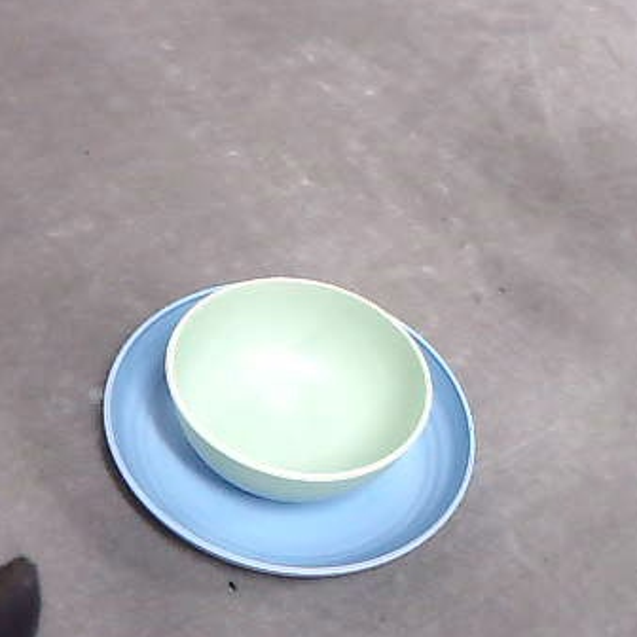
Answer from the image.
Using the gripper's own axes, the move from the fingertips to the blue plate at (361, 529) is 1 mm left, 161 mm down and 282 mm forward.
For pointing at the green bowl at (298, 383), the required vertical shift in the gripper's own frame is down.
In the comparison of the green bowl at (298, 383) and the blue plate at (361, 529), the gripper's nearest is the blue plate.
